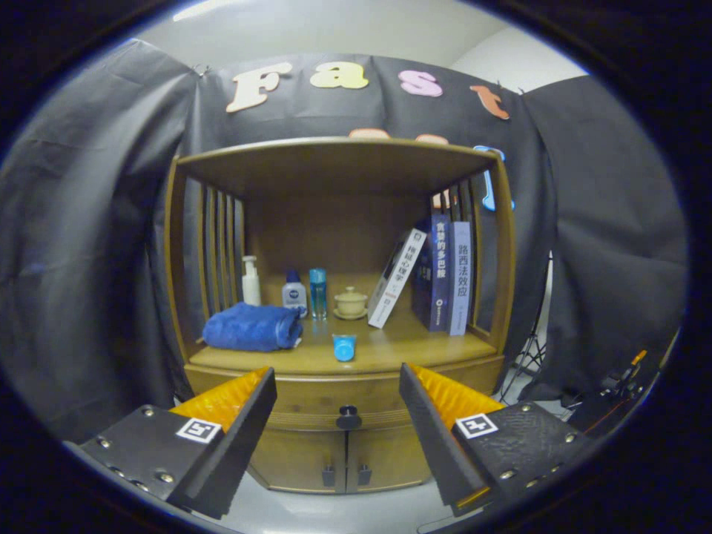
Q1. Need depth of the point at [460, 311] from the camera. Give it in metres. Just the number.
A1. 0.439

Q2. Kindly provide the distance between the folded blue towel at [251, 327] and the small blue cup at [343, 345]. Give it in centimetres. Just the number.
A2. 16.2

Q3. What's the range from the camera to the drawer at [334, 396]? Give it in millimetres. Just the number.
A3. 311

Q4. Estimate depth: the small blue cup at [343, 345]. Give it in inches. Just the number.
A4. 14.4

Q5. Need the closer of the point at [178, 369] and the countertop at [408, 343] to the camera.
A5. countertop at [408, 343]

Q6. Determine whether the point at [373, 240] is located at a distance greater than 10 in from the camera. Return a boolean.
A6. true

